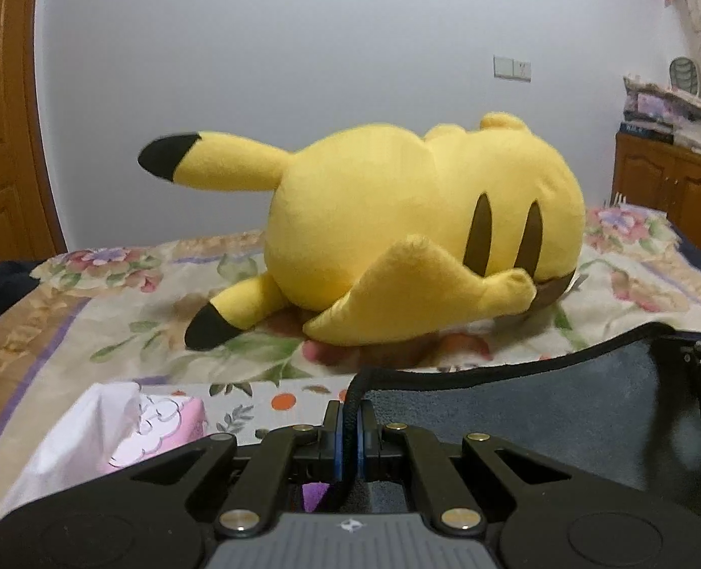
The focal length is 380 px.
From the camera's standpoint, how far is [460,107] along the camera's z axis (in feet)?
4.268

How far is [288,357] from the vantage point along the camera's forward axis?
0.372 m

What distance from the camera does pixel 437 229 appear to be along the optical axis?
0.360 meters

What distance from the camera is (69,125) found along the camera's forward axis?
1.145 meters

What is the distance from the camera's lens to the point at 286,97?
48.93 inches

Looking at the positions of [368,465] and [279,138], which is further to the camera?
[279,138]

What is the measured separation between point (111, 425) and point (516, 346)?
1.280 feet

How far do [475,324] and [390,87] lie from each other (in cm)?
114.9

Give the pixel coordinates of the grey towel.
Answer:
(541, 417)

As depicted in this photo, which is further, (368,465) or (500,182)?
(500,182)

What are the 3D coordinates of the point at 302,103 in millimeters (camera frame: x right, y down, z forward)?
(-176, -668, 1260)

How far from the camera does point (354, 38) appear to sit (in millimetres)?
1162

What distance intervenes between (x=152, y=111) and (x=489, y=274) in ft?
4.571

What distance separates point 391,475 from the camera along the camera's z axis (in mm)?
94

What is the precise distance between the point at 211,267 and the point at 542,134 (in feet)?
4.676

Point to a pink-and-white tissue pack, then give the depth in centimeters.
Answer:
[148, 427], 19.1 centimeters

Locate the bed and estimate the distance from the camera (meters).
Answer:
(113, 322), 0.446 meters

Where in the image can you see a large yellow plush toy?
(415,226)

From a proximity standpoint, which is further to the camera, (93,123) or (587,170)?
(587,170)

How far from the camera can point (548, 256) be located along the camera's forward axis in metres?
0.369

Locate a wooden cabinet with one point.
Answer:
(677, 201)

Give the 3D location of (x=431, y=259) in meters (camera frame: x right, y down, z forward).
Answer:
(0.062, -0.020, 0.282)
